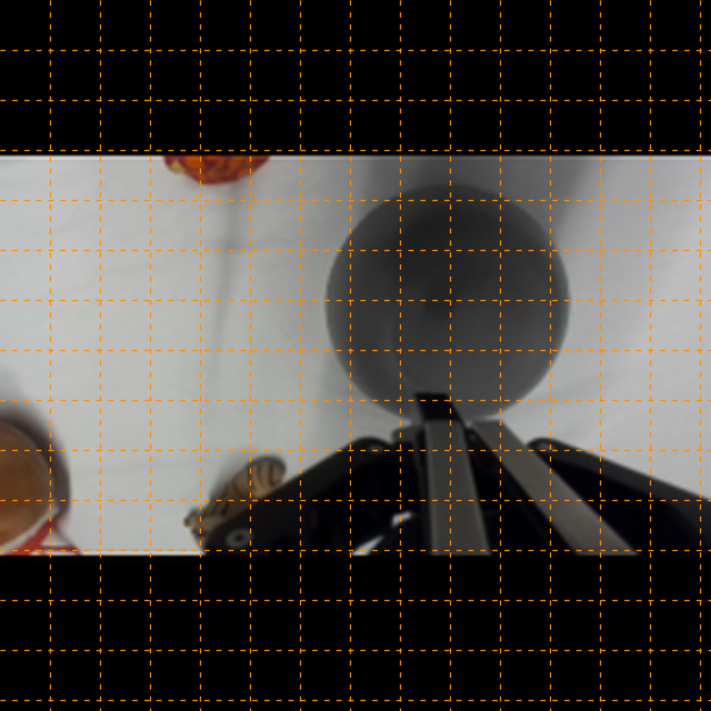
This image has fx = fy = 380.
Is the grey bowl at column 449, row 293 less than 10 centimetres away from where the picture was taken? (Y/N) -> N.
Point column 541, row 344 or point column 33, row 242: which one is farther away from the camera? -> point column 33, row 242
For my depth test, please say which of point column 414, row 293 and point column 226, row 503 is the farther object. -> point column 226, row 503
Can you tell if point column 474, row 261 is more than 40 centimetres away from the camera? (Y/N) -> N.
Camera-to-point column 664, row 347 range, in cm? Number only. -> 30
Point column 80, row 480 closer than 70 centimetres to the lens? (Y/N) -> Y.
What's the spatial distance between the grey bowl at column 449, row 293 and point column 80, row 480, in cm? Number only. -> 35
